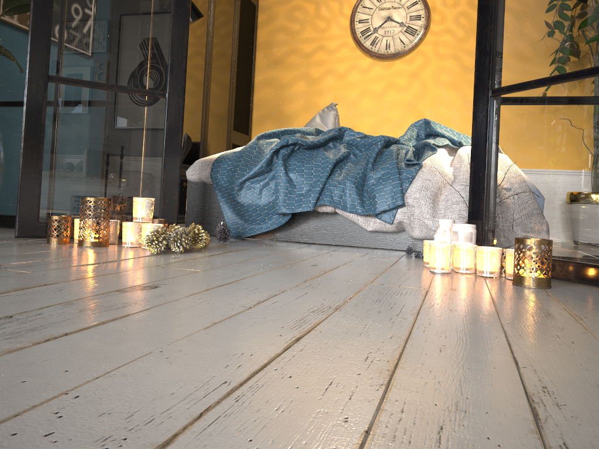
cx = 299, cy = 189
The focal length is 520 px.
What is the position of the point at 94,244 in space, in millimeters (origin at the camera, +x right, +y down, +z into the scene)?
(-767, 208, 1937)

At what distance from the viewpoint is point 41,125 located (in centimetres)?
208

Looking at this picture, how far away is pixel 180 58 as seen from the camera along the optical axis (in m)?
2.35

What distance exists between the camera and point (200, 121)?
13.5 ft

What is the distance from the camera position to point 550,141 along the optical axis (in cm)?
170

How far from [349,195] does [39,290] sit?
5.38 feet

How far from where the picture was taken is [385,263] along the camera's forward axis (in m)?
1.93

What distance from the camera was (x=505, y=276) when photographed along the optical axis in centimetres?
172

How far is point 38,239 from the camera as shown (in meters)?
2.13

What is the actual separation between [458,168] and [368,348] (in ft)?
6.34

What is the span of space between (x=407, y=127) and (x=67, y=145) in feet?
10.6

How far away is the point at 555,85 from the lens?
1.70 metres

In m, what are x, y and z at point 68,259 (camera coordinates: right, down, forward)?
(-0.71, 0.21, 1.58)

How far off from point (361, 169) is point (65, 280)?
1649 millimetres

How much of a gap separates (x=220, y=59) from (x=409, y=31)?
171 cm

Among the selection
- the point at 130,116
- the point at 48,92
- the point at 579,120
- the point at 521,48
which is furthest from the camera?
the point at 130,116

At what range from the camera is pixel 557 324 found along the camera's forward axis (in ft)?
3.34

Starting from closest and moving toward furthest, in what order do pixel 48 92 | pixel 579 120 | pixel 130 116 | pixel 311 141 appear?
pixel 579 120 < pixel 48 92 < pixel 130 116 < pixel 311 141

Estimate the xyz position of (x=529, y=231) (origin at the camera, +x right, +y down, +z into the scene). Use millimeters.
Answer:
(779, 143, 1752)

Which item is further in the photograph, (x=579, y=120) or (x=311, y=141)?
(x=311, y=141)

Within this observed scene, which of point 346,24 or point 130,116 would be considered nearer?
point 130,116

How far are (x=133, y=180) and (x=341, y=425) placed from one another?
194 centimetres

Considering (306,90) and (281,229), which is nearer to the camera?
(281,229)
